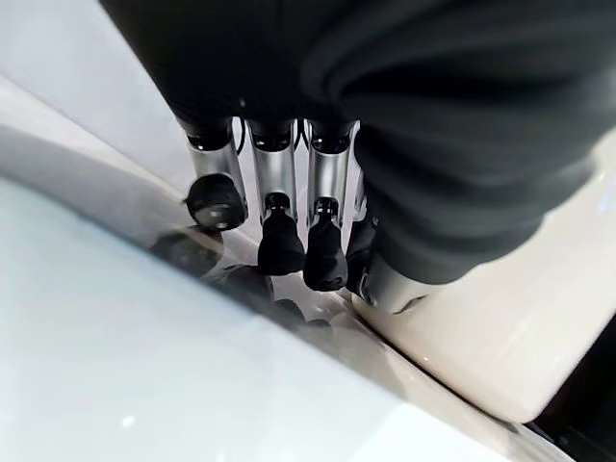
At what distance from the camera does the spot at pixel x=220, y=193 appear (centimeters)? 10.2 centimeters
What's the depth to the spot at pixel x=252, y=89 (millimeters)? 68 millimeters
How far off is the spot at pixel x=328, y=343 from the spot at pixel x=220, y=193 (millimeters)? 60 millimeters
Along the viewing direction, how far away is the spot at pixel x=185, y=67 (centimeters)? 6.6 centimeters
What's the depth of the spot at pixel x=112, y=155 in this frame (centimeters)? 12.8 centimeters
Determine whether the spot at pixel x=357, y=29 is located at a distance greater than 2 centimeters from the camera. yes
